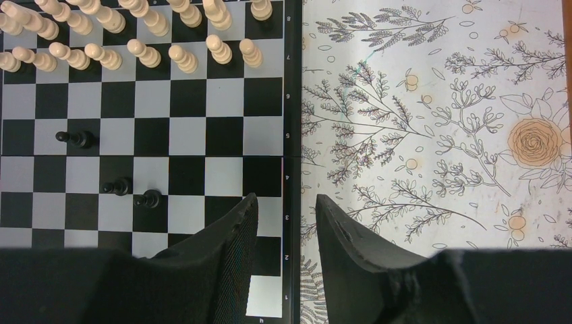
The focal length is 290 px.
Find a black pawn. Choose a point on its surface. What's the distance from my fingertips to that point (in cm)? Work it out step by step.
Where the fingertips would meet: at (287, 201), depth ≈ 14.9 cm
Black pawn: at (148, 200), depth ≈ 23.5 cm
Forward = object depth − fingertip depth = 23.5 − 14.9 = 8.6 cm
Right of the fingertips ≈ -11.3 cm
Down from the fingertips ≈ 1.0 cm
Straight-line distance = √(forward² + right² + down²) = √(8.6² + (-11.3)² + 1.0²) = 14.2 cm
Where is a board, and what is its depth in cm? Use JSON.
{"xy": [195, 131], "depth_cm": 24.1}
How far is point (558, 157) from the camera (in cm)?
22.9
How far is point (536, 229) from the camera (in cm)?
22.9
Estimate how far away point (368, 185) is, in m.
0.243
